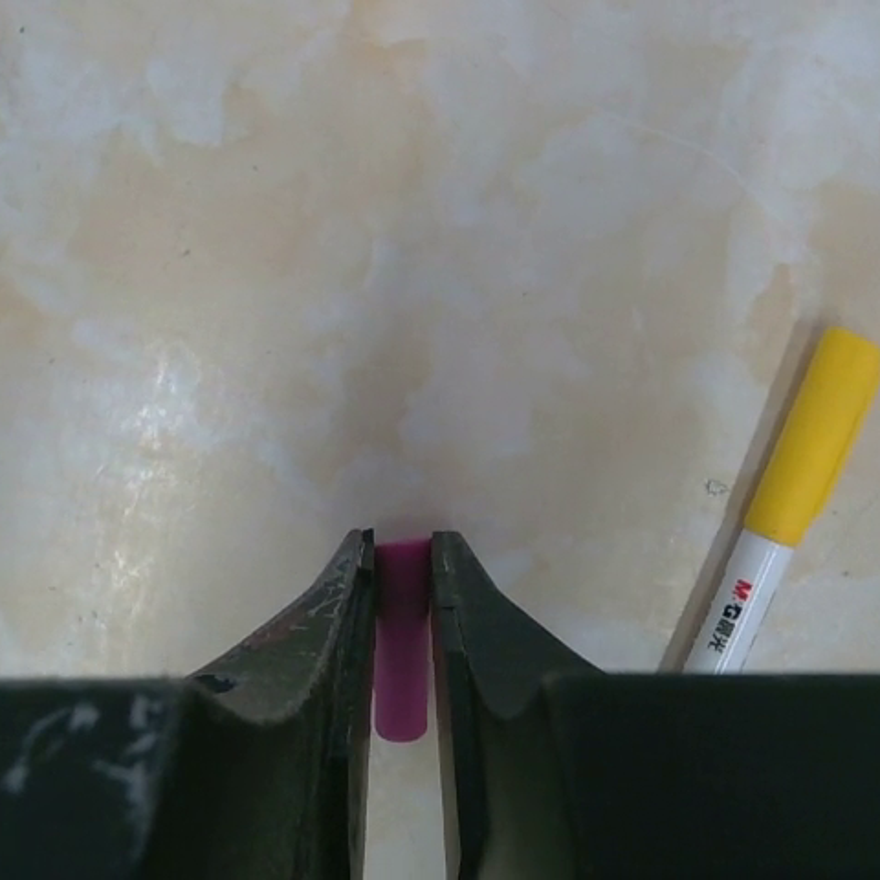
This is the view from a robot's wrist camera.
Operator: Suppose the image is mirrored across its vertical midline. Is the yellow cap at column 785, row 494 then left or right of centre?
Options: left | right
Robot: left
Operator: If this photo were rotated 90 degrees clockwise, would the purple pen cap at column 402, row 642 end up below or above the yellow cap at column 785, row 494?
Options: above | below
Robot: above
